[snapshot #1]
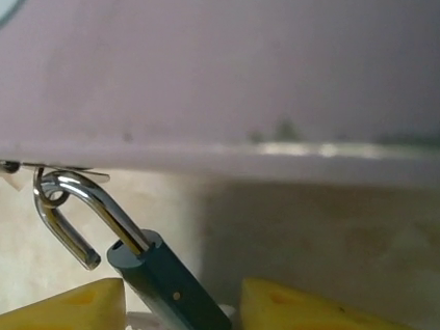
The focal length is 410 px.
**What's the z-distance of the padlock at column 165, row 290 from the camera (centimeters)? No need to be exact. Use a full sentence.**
The depth of the padlock at column 165, row 290 is 8cm.

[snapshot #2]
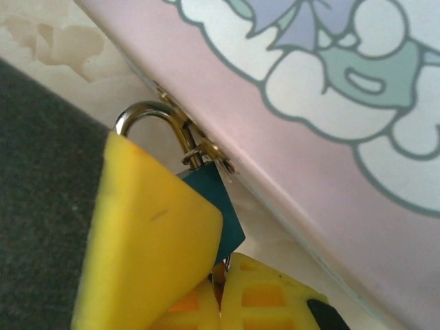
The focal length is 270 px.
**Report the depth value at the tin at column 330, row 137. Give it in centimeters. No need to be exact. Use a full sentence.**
The tin at column 330, row 137 is at a depth of 5cm.

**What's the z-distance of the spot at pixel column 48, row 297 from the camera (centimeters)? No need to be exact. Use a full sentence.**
Looking through the camera, the spot at pixel column 48, row 297 is about 3cm away.

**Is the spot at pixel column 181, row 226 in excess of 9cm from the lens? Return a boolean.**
False

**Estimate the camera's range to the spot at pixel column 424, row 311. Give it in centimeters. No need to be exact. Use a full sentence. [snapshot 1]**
The distance from the camera to the spot at pixel column 424, row 311 comes out to 8cm.

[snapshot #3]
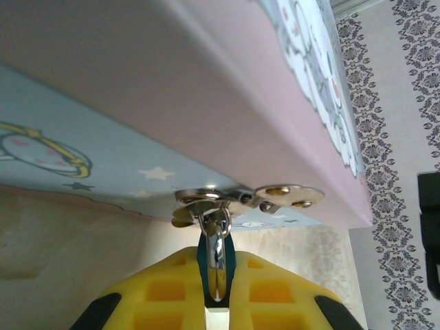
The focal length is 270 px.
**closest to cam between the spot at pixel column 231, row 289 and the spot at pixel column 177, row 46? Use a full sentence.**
In the comparison between the spot at pixel column 231, row 289 and the spot at pixel column 177, row 46, the closer to the camera is the spot at pixel column 177, row 46.

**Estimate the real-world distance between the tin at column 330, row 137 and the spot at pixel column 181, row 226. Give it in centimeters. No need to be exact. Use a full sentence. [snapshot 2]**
The tin at column 330, row 137 and the spot at pixel column 181, row 226 are 3cm apart.

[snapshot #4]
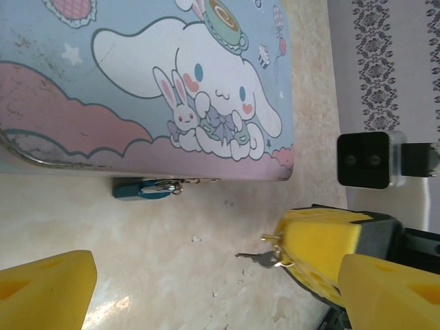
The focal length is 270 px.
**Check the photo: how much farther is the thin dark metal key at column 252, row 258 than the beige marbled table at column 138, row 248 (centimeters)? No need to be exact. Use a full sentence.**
The offset in depth of the thin dark metal key at column 252, row 258 relative to the beige marbled table at column 138, row 248 is 9cm.

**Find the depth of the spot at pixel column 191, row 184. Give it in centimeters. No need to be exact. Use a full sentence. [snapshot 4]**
The spot at pixel column 191, row 184 lies at roughly 22cm from the camera.

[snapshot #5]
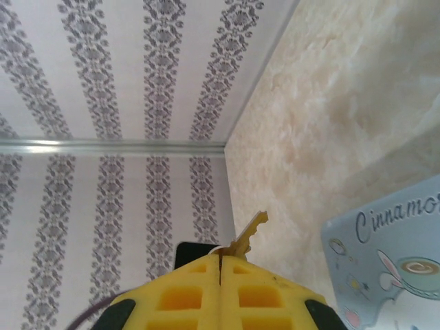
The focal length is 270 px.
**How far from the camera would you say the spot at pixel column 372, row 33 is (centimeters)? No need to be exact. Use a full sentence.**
The distance between the lens and the spot at pixel column 372, row 33 is 29cm.

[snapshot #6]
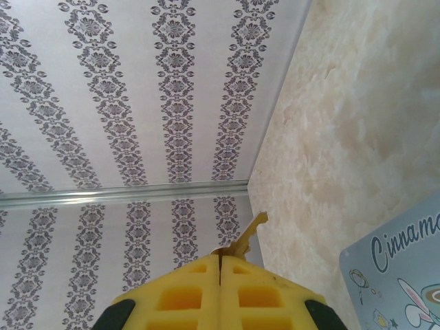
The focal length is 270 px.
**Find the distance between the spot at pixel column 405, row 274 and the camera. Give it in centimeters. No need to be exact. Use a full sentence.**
The camera is separated from the spot at pixel column 405, row 274 by 16cm.

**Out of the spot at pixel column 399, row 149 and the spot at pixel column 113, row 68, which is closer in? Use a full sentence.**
Between the spot at pixel column 399, row 149 and the spot at pixel column 113, row 68, the one more in the foreground is the spot at pixel column 399, row 149.

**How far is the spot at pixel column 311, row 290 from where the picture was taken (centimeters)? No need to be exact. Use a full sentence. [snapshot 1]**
The spot at pixel column 311, row 290 has a depth from the camera of 9cm.

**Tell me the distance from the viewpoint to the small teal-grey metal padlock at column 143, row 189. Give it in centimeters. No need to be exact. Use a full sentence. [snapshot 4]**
From where the picture was taken, the small teal-grey metal padlock at column 143, row 189 is about 15cm away.

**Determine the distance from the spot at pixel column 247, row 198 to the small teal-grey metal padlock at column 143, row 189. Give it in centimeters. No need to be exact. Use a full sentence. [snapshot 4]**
A string stretched from the spot at pixel column 247, row 198 to the small teal-grey metal padlock at column 143, row 189 would measure 15cm.

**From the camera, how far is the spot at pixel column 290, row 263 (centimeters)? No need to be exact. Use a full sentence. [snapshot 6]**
The camera is separated from the spot at pixel column 290, row 263 by 53cm.

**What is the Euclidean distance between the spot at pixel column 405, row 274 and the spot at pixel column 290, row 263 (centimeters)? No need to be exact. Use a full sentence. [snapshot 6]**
The distance of the spot at pixel column 405, row 274 from the spot at pixel column 290, row 263 is about 39cm.

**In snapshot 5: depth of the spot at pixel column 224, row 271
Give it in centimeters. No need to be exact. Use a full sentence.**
The camera is separated from the spot at pixel column 224, row 271 by 8cm.

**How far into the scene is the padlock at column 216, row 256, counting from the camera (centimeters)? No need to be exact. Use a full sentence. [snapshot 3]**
The picture puts the padlock at column 216, row 256 at a depth of 7cm.

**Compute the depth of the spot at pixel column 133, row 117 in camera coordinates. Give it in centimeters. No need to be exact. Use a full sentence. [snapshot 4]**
The spot at pixel column 133, row 117 is at a depth of 9cm.

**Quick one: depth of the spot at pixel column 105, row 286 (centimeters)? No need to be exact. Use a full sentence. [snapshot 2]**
In camera coordinates, the spot at pixel column 105, row 286 has a depth of 4cm.

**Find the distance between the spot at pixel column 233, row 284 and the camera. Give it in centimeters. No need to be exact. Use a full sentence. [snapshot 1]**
In camera coordinates, the spot at pixel column 233, row 284 has a depth of 10cm.

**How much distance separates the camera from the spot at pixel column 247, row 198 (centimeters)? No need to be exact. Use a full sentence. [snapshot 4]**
Relative to the camera, the spot at pixel column 247, row 198 sits at a depth of 28cm.

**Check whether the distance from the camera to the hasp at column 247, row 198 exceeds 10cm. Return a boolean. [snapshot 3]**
False

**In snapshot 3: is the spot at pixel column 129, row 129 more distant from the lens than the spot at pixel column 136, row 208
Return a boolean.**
False

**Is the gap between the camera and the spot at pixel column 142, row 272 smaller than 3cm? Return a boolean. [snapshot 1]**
False

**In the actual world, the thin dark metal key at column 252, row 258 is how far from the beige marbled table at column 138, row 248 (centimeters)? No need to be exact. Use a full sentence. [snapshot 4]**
Measured point to point, the thin dark metal key at column 252, row 258 and the beige marbled table at column 138, row 248 are 13cm apart.

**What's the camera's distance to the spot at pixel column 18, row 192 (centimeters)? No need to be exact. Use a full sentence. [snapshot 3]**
From where the picture was taken, the spot at pixel column 18, row 192 is about 7cm away.

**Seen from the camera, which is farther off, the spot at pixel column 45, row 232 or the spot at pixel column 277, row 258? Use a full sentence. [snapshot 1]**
Of the spot at pixel column 45, row 232 and the spot at pixel column 277, row 258, the more distant from the viewpoint is the spot at pixel column 45, row 232.

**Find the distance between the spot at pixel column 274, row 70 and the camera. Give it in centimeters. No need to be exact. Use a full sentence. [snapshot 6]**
Along the camera's viewing axis, the spot at pixel column 274, row 70 is 54cm out.

